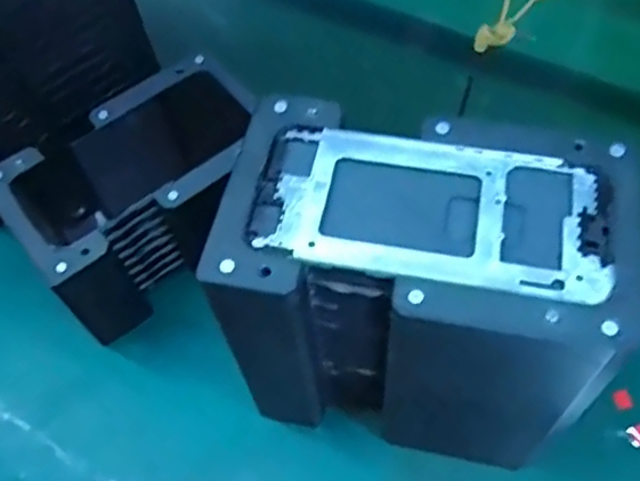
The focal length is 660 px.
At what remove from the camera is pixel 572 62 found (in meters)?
0.786

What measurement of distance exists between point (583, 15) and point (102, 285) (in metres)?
0.619

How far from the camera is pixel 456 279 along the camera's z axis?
27.9 centimetres

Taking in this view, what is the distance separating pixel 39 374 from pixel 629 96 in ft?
2.329

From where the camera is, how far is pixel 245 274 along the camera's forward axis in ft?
0.927

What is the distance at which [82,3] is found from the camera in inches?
18.92

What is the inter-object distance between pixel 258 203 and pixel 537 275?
129 mm

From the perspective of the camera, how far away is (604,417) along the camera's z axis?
440 millimetres

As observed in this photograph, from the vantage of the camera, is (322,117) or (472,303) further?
(322,117)

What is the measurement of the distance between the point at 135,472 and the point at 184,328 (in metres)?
0.103

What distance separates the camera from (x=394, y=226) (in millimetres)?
299

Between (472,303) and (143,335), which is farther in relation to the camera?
(143,335)

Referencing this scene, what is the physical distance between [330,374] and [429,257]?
148mm

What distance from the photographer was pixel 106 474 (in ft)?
1.459

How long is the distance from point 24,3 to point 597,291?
0.410 metres

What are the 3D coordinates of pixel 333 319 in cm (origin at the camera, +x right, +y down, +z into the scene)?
(0.7, 4.0, 33.9)

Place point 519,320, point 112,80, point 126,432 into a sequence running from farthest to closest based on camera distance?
point 112,80 > point 126,432 > point 519,320

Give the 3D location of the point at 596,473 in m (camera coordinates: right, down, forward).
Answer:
(0.179, 0.151, 0.423)

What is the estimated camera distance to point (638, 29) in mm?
747

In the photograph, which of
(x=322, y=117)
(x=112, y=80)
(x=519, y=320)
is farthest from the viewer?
(x=112, y=80)

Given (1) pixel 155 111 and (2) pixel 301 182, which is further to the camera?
(1) pixel 155 111

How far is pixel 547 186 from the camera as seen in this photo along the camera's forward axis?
302 millimetres

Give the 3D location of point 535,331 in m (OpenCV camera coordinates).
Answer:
(0.087, 0.037, 0.263)
